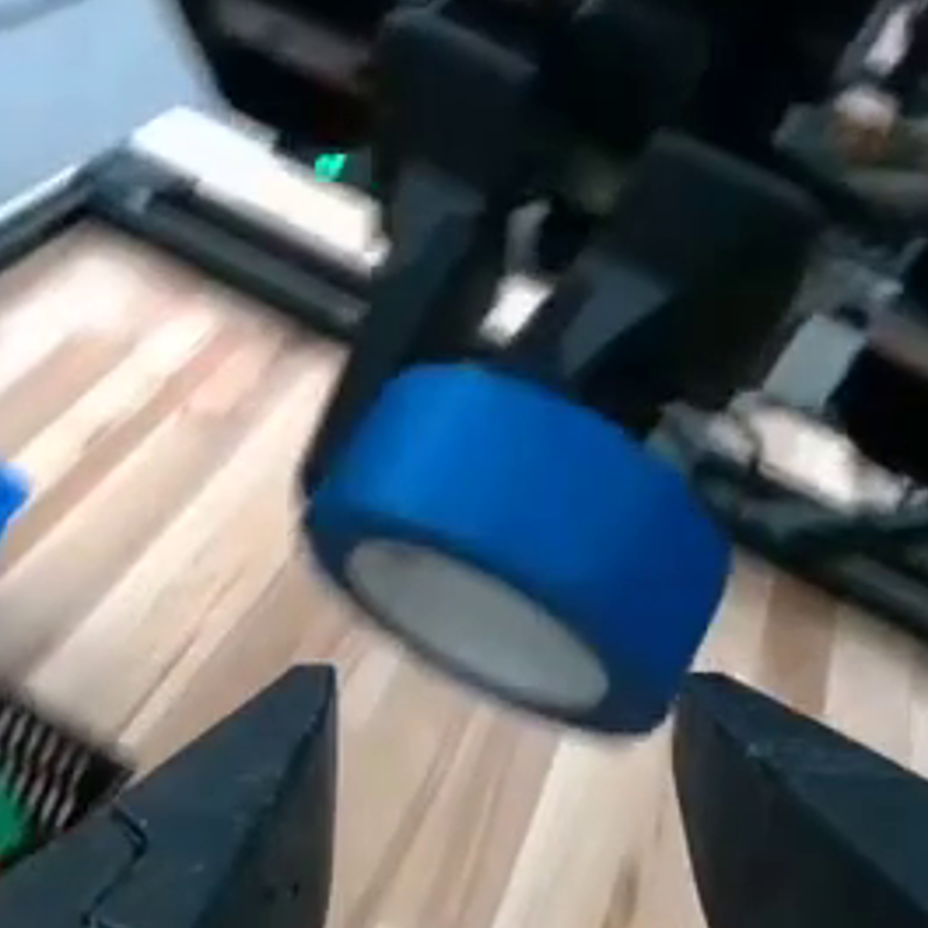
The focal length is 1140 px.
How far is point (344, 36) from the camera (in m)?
0.221
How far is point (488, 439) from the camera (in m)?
0.154
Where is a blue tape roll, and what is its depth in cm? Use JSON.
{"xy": [520, 537], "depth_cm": 14.8}
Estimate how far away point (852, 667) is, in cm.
68.0
